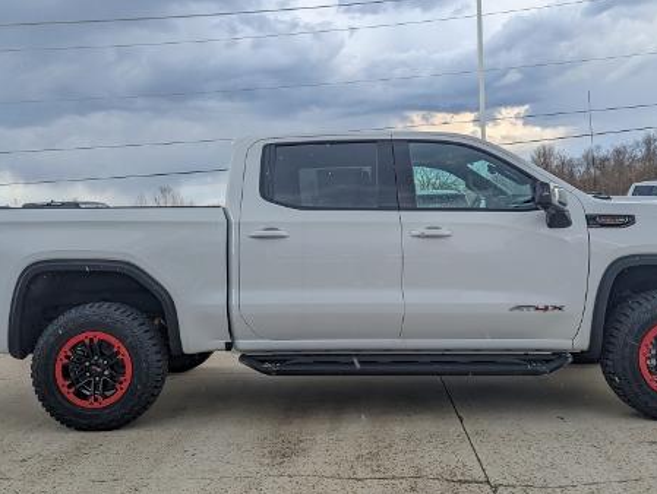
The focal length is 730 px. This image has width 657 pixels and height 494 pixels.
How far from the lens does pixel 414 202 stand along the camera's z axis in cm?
493

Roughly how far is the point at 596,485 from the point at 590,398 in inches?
75.9

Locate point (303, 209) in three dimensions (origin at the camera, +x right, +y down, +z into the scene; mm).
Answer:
(-168, -254, 4947)

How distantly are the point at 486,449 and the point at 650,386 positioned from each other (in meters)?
1.25

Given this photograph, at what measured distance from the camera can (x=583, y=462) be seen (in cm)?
418

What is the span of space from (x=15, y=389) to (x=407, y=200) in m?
3.94

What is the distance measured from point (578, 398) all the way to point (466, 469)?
6.40ft

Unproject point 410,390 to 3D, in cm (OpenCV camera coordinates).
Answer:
(67, 118, 597)

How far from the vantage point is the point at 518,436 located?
184 inches

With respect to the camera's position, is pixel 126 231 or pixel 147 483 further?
pixel 126 231

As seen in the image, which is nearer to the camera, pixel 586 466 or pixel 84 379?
pixel 586 466

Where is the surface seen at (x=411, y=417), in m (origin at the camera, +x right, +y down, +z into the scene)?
(0.59, 1.20, 5.16)

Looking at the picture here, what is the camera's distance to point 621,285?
5.07 metres

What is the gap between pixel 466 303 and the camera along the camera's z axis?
4804 mm

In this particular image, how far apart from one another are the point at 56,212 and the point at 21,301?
654 millimetres

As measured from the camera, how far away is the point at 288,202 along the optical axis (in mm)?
4991

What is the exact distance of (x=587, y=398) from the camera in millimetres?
5638

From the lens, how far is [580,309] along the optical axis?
4805mm

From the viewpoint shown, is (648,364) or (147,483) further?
(648,364)

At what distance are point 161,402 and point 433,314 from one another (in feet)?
7.89

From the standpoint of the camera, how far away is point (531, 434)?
185 inches
